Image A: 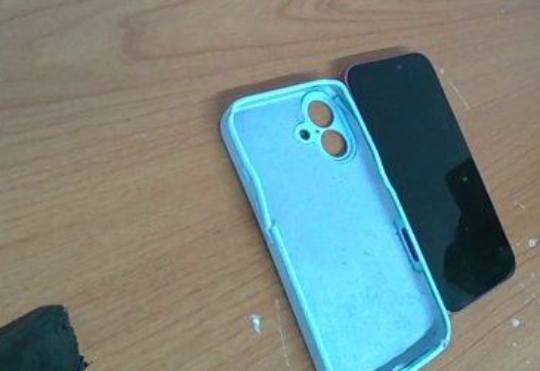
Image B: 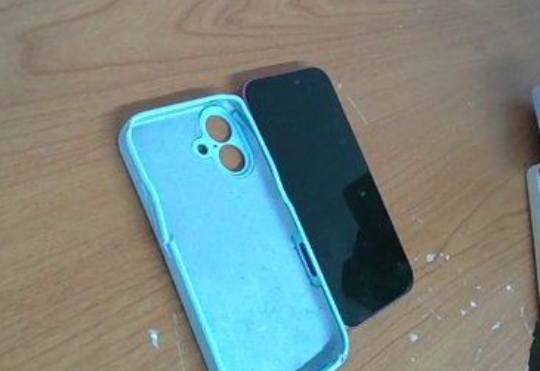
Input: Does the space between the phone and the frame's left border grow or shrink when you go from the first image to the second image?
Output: Shrink
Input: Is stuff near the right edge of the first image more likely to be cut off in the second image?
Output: No
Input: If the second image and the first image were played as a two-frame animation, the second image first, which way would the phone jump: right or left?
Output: Right
